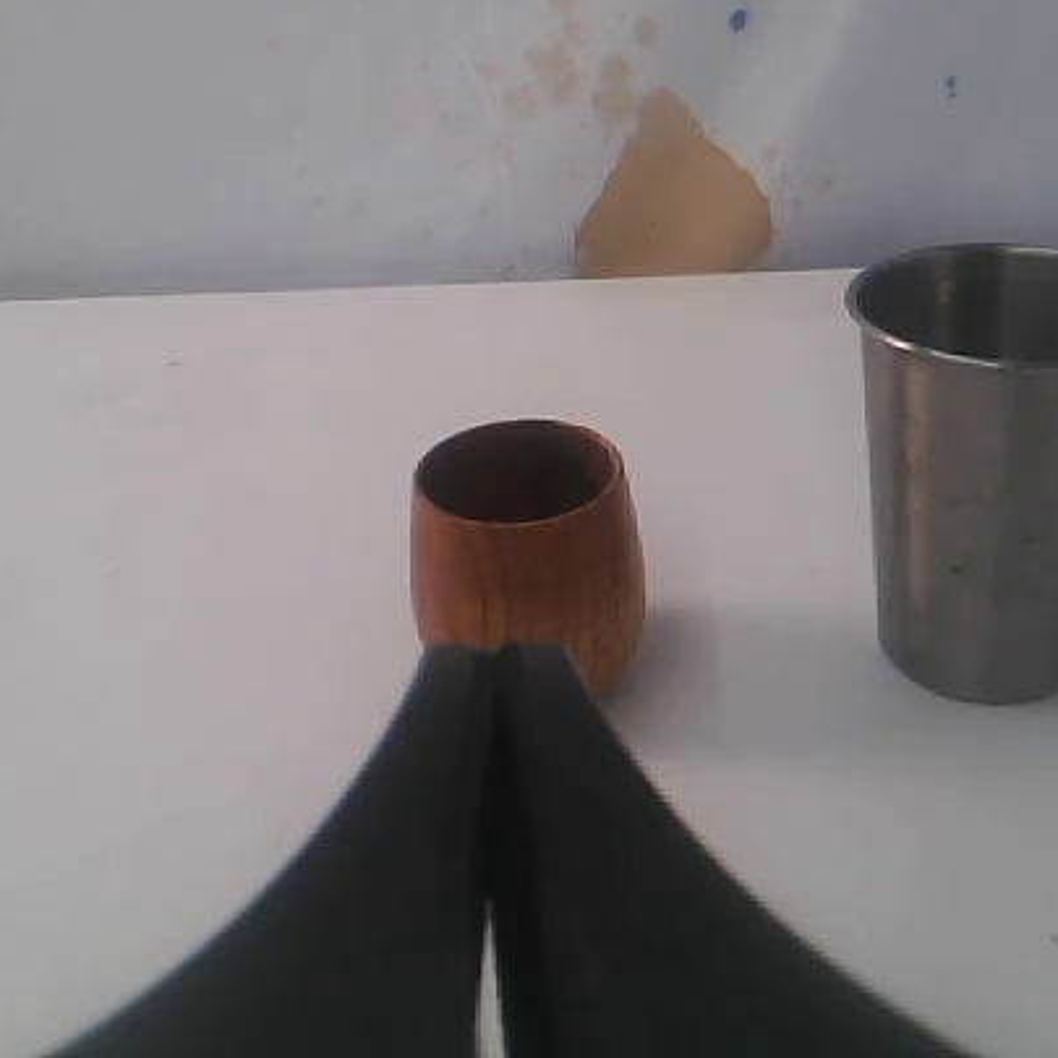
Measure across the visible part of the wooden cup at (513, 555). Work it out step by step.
Actual size ≈ 7.3 cm
Endpoints: (411, 555), (641, 555)
Size in pixels = 641 − 411 = 230 px
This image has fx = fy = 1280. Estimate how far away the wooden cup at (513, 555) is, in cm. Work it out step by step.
Distance from the camera = focal length × actual size / size in pixels = 1280 × 7.3 / 230 = 40.6 cm
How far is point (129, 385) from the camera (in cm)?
69.1
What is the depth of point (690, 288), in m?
0.75
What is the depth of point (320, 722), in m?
0.42
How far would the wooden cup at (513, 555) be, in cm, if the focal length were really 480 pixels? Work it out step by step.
Distance from the camera = focal length × actual size / size in pixels = 480 × 7.3 / 230 = 15.2 cm
